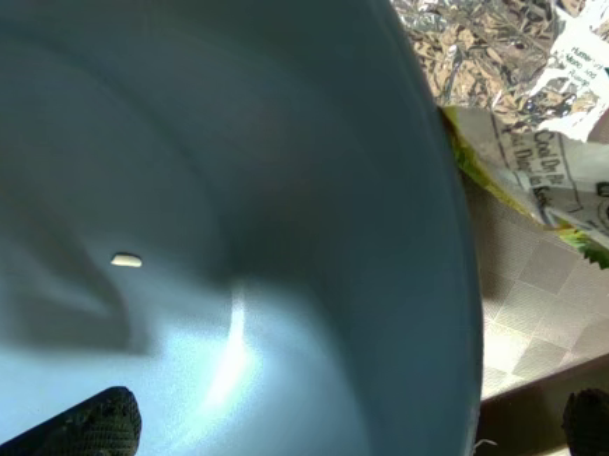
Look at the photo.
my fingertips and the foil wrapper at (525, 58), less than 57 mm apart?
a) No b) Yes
a) No
